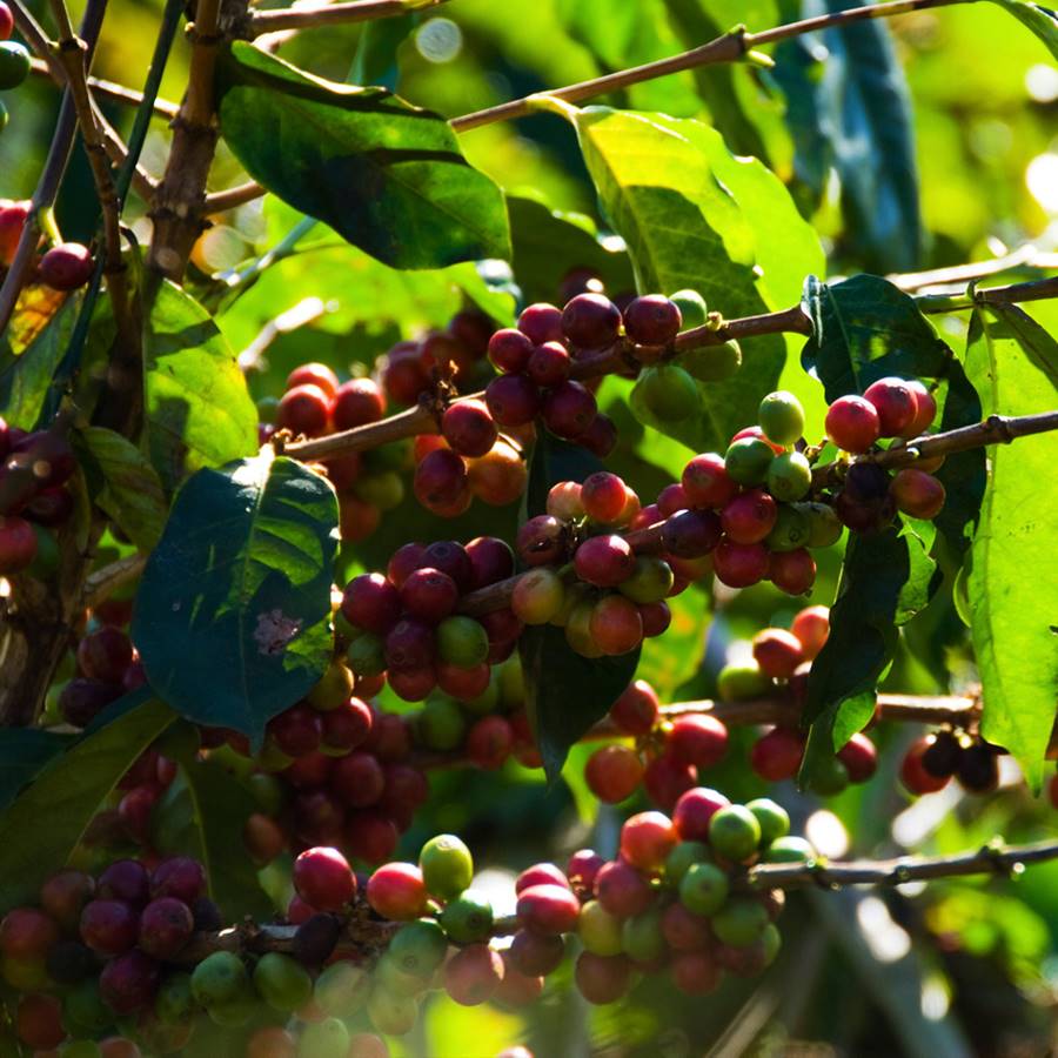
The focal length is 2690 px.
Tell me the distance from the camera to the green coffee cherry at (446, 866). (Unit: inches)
24.1 in
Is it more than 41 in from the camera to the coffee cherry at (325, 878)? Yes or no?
No
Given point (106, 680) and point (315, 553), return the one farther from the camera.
Point (106, 680)
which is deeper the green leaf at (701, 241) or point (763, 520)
The green leaf at (701, 241)
